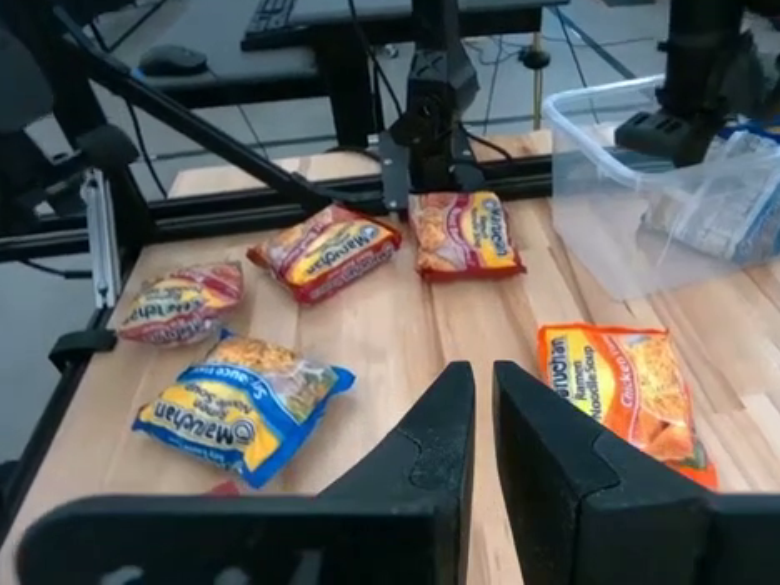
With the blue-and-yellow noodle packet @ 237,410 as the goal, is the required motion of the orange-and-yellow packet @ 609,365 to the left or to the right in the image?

Left.

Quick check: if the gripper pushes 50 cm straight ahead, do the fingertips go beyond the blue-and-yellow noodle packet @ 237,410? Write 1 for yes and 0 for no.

1

